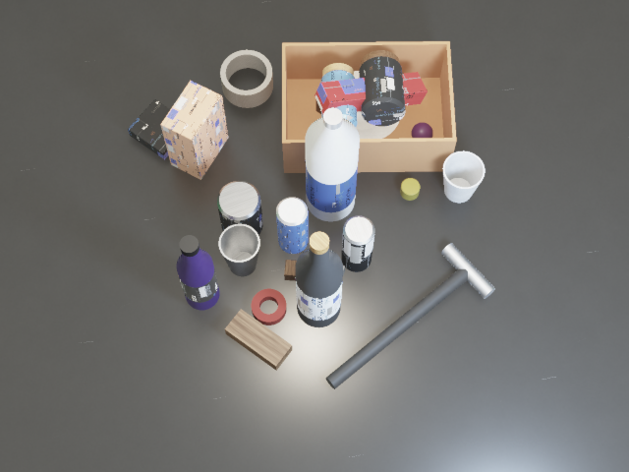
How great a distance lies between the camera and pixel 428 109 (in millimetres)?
2119

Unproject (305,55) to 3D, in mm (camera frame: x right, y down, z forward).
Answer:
(-17, -327, 2066)

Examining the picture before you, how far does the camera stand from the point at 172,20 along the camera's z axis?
2197 mm

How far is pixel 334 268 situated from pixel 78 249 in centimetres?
51.1

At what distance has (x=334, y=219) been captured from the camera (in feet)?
6.657

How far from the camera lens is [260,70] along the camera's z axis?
2147mm

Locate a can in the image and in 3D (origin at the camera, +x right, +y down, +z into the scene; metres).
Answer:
[358, 243], at (0.072, 0.012, 1.877)

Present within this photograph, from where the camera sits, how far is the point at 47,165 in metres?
2.078

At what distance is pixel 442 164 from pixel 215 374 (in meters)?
0.551

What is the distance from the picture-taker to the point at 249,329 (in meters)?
1.929

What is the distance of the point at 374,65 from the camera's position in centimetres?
200.2

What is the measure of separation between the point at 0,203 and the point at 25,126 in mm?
158

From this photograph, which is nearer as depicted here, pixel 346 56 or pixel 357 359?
pixel 357 359

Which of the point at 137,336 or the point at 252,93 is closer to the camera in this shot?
the point at 137,336

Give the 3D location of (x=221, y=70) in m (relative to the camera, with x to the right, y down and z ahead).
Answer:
(-0.171, -0.305, 2.099)

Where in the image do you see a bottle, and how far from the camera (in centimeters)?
(331, 166), 182.9 centimeters

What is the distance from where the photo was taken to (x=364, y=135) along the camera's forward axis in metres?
2.032

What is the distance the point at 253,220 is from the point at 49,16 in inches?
24.58

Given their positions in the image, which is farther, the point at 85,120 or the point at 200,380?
the point at 85,120
